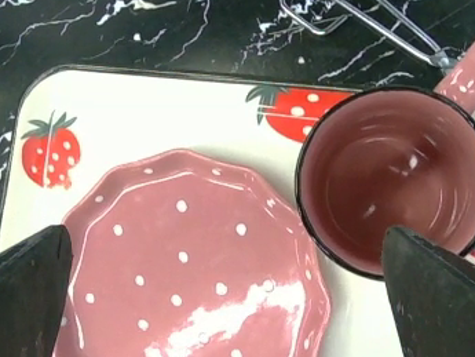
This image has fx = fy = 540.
Which way does the pink mug travel if it's shoved inward, toward the photo's middle, left or right?
Left
Would the right arm have the shorter reach to the pink mug, if arms stood at the photo's left and right edges?
Yes
